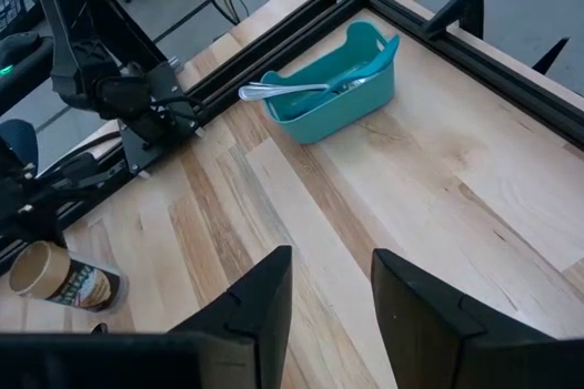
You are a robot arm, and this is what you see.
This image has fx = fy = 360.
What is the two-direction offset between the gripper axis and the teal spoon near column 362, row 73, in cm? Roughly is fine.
right by 6 cm, up by 5 cm
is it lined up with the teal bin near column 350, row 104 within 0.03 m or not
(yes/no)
no
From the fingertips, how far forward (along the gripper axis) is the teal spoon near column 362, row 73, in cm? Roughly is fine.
33 cm
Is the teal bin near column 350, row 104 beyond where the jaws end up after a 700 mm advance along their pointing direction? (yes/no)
no
